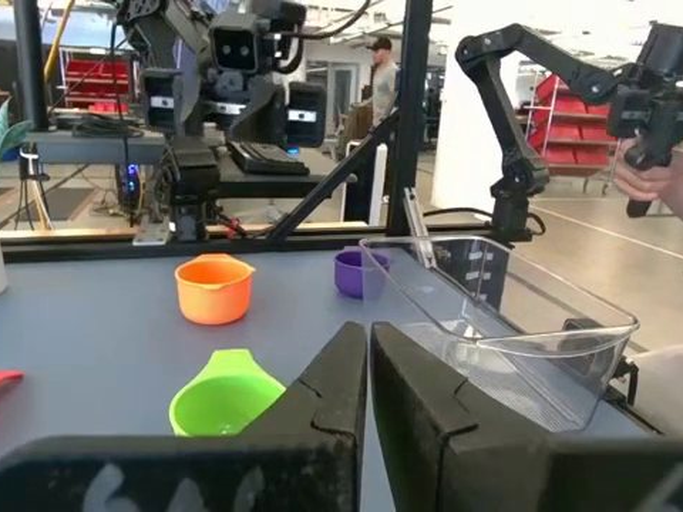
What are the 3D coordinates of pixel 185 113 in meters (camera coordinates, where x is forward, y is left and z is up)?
(0.438, 0.150, 0.138)

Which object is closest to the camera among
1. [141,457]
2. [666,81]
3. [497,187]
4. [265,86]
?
[141,457]

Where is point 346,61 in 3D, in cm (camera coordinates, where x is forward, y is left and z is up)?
(363.4, -3.5, 152.8)

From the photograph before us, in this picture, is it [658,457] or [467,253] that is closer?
[658,457]

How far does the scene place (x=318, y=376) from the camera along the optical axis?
0.075 m

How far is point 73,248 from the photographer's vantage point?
672 mm

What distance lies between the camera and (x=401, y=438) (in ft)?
0.249

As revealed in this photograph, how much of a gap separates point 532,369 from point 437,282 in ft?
0.791

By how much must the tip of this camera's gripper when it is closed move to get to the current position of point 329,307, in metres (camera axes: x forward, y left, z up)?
(0.456, 0.022, -0.044)

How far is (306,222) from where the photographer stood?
85.4 cm

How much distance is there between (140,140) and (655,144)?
0.936m

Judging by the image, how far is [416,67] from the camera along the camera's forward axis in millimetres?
734

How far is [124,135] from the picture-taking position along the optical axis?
39.43 inches

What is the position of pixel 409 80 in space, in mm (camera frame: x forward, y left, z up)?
(738, -107, 279)

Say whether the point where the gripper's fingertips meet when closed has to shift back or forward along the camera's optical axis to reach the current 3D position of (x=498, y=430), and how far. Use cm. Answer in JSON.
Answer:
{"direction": "back", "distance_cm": 5.0}

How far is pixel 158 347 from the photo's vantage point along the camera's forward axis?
454 mm

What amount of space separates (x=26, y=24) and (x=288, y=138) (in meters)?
0.869

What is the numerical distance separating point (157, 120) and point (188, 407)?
0.304m

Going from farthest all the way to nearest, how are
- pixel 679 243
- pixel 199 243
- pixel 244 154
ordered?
pixel 679 243
pixel 244 154
pixel 199 243

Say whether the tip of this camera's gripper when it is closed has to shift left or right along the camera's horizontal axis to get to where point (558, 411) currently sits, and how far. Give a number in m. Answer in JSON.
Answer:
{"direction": "right", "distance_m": 0.164}

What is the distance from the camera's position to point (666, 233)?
4.093m

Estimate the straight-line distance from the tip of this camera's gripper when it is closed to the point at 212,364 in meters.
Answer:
0.277

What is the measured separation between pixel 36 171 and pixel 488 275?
3.290 feet

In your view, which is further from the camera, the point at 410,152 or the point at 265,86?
the point at 410,152

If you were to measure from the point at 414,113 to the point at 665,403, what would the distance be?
53.0 centimetres

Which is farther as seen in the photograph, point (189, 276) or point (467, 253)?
point (467, 253)

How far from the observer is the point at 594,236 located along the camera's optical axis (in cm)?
389.2
